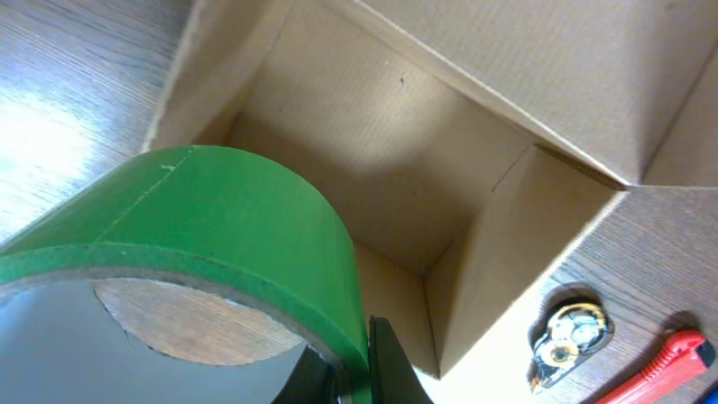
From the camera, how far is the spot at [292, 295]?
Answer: roughly 2.6 in
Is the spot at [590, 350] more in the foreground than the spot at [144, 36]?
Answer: no
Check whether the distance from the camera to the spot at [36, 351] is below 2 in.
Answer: no
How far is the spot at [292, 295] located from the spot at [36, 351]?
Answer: roughly 3.1 in
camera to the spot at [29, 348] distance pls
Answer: roughly 3.6 in
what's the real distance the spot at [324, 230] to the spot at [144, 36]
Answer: roughly 9.1 in
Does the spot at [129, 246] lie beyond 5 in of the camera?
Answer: no
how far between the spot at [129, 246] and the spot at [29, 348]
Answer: roughly 2.5 in
